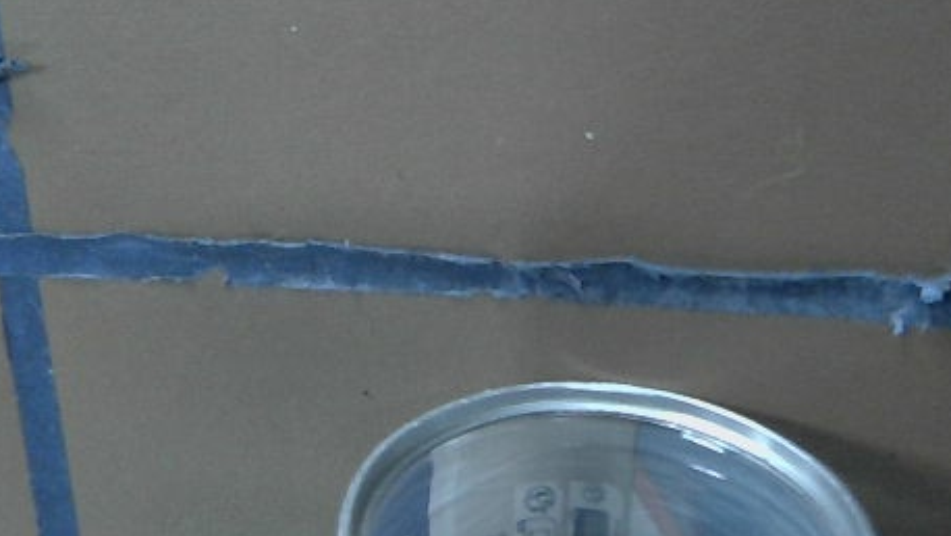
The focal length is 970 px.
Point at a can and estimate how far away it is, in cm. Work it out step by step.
Position in the image: (538, 510)
Edges: (343, 508), (858, 508)
Size in pixels = 858 − 343 = 515 px
True size ≈ 8.3 cm
Depth = focal length × true size ÷ size in pixels = 970 × 8.3 ÷ 515 = 15.6 cm
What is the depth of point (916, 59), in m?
0.149
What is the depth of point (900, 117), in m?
0.152
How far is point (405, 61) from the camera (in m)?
0.168
